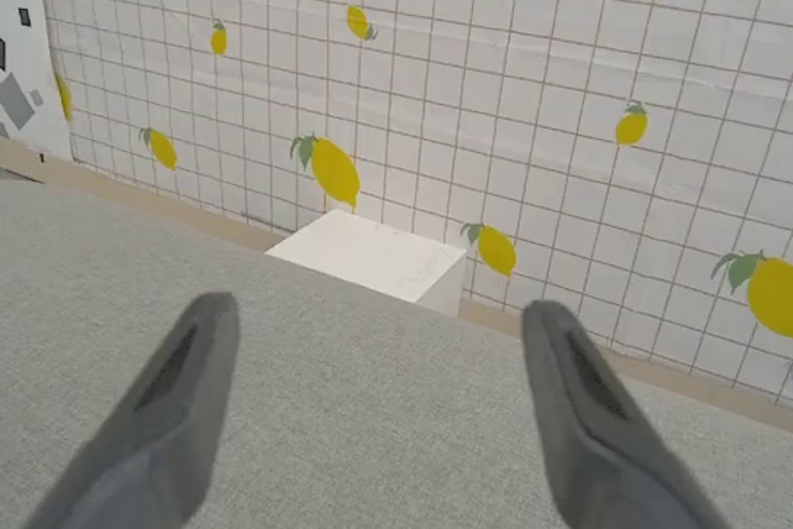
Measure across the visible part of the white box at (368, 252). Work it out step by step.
Actual size ≈ 24.4 cm
Edge pixels: (299, 229), (462, 284)
Apparent size = √((462 − 299)² + (284 − 229)²) = 172 px
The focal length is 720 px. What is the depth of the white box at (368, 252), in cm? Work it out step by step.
Depth = focal length × actual size / apparent size = 720 × 24.4 / 172 = 102.1 cm
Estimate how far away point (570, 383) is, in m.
0.090
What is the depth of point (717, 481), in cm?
32.5
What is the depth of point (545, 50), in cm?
83.3
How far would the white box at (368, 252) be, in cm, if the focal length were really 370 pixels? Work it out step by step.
Depth = focal length × actual size / apparent size = 370 × 24.4 / 172 = 52.5 cm
